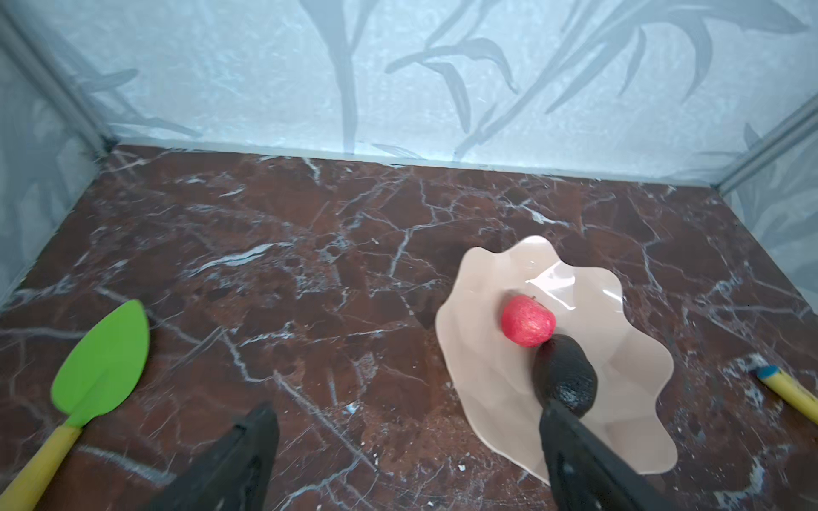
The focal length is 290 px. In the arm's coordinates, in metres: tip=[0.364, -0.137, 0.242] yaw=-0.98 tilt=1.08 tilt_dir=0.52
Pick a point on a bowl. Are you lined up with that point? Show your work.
Bowl: pixel (487, 363)
Spot straight below the gripper: (370, 453)
Error right in the picture: about 0.129 m
Error up in the picture: about 0.082 m
Picture right, in the arm's axes = (cos(yaw), sin(yaw)) = (cos(-0.98), sin(-0.98)) = (0.557, -0.830)
Picture up, in the arm's axes = (-sin(yaw), cos(yaw)) = (0.830, 0.557)
Move = error right * picture right + error up * picture up = 0.129 * (0.557, -0.830) + 0.082 * (0.830, 0.557) = (0.140, -0.061) m
Goal = tip + move = (0.364, -0.137) + (0.140, -0.061) = (0.504, -0.198) m
Distance to move = sqrt(0.140^2 + (-0.061)^2) = 0.153 m
Lined up (within 0.02 m)? 0.153 >= 0.02, so no
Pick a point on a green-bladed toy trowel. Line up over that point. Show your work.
Green-bladed toy trowel: pixel (98, 377)
Spot straight below the gripper: (370, 453)
Error right in the picture: about -0.268 m
Error up in the picture: about 0.058 m
Picture right, in the arm's axes = (cos(yaw), sin(yaw)) = (cos(-0.98), sin(-0.98)) = (0.557, -0.830)
Picture up, in the arm's axes = (-sin(yaw), cos(yaw)) = (0.830, 0.557)
Move = error right * picture right + error up * picture up = -0.268 * (0.557, -0.830) + 0.058 * (0.830, 0.557) = (-0.101, 0.255) m
Goal = tip + move = (0.364, -0.137) + (-0.101, 0.255) = (0.263, 0.118) m
Distance to move = sqrt((-0.101)^2 + 0.255^2) = 0.274 m
Lined up before moving (within 0.02 m)? 0.274 >= 0.02, so no
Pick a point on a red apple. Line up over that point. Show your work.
Red apple: pixel (526, 322)
Spot straight below the gripper: (370, 453)
Error right in the picture: about 0.162 m
Error up in the picture: about 0.113 m
Picture right, in the arm's axes = (cos(yaw), sin(yaw)) = (cos(-0.98), sin(-0.98)) = (0.557, -0.830)
Picture up, in the arm's axes = (-sin(yaw), cos(yaw)) = (0.830, 0.557)
Move = error right * picture right + error up * picture up = 0.162 * (0.557, -0.830) + 0.113 * (0.830, 0.557) = (0.184, -0.072) m
Goal = tip + move = (0.364, -0.137) + (0.184, -0.072) = (0.548, -0.209) m
Distance to move = sqrt(0.184^2 + (-0.072)^2) = 0.198 m
Lined up before moving (within 0.02 m)? 0.198 >= 0.02, so no
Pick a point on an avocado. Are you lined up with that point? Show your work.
Avocado: pixel (563, 375)
Spot straight below the gripper: (370, 453)
Error right in the picture: about 0.187 m
Error up in the picture: about 0.059 m
Picture right, in the arm's axes = (cos(yaw), sin(yaw)) = (cos(-0.98), sin(-0.98)) = (0.557, -0.830)
Picture up, in the arm's axes = (-sin(yaw), cos(yaw)) = (0.830, 0.557)
Move = error right * picture right + error up * picture up = 0.187 * (0.557, -0.830) + 0.059 * (0.830, 0.557) = (0.153, -0.122) m
Goal = tip + move = (0.364, -0.137) + (0.153, -0.122) = (0.517, -0.259) m
Distance to move = sqrt(0.153^2 + (-0.122)^2) = 0.196 m
Lined up (within 0.02 m)? 0.196 >= 0.02, so no
